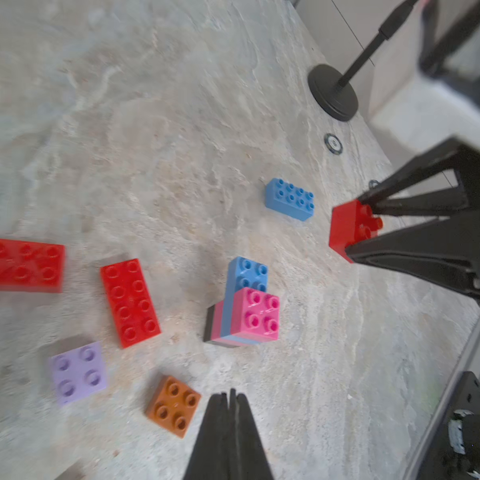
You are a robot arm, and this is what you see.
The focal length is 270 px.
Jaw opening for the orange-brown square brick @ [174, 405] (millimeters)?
34 mm
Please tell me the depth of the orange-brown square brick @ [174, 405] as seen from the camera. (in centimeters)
20.1 cm
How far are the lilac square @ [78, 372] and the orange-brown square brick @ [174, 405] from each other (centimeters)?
7.1 cm
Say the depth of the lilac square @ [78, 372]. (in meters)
0.181 m
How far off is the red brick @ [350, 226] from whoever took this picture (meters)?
0.193 m
